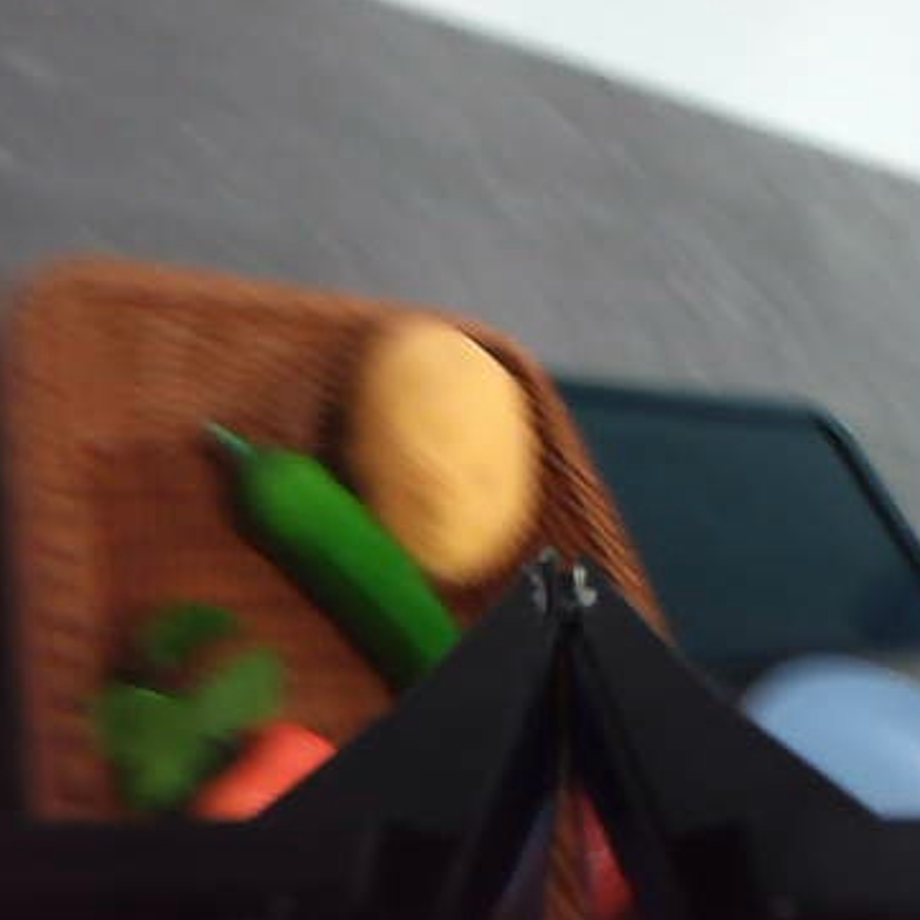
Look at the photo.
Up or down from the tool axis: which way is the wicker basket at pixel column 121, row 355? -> down
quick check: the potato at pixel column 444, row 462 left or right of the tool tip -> left
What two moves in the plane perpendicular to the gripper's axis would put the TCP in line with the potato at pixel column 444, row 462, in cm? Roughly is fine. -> 4 cm left; 9 cm down
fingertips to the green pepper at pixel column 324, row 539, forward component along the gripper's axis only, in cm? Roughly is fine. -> about 21 cm
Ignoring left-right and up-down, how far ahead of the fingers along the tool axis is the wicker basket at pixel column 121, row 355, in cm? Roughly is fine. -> about 24 cm
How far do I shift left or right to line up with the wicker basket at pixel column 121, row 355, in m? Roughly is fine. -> 0.14 m left
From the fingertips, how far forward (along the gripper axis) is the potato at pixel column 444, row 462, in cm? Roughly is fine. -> about 22 cm
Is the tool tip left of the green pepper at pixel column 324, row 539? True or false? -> false
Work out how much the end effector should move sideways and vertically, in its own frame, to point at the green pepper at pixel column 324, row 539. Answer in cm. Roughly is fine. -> 7 cm left; 11 cm down
